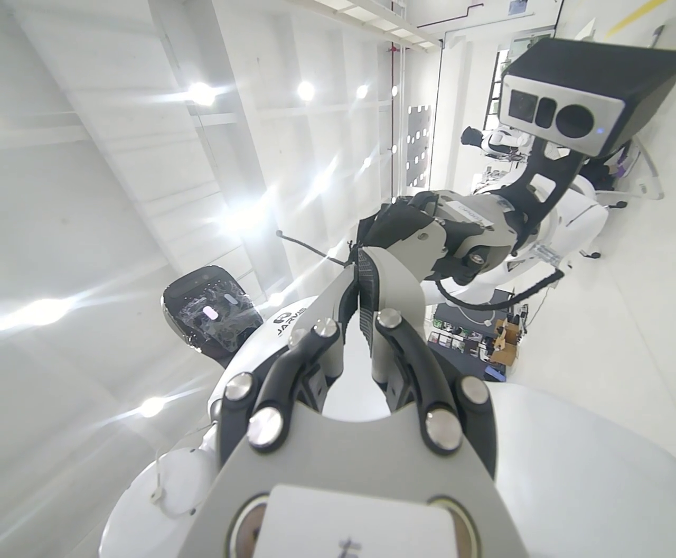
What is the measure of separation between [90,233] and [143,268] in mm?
749

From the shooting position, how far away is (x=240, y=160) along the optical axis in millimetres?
4572

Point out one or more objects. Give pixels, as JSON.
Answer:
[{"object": "zip tie", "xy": [309, 247]}]

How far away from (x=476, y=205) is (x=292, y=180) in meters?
5.517

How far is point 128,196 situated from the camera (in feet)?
11.178

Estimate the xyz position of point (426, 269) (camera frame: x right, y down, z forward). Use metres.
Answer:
(0.048, 0.006, 0.166)

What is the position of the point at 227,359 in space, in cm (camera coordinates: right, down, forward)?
(-29.3, 22.1, 52.7)

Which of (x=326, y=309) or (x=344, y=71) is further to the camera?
(x=344, y=71)

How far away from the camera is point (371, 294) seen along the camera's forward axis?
0.103m

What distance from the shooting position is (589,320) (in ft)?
6.794

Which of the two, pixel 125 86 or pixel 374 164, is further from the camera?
pixel 374 164

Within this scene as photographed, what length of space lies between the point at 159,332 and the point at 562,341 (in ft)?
18.249

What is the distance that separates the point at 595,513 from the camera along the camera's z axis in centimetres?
22.7

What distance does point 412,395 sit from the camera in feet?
0.226

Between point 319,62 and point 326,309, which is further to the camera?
point 319,62

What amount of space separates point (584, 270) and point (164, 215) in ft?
18.585

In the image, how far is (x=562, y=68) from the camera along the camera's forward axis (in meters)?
0.118

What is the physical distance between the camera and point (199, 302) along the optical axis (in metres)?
0.533
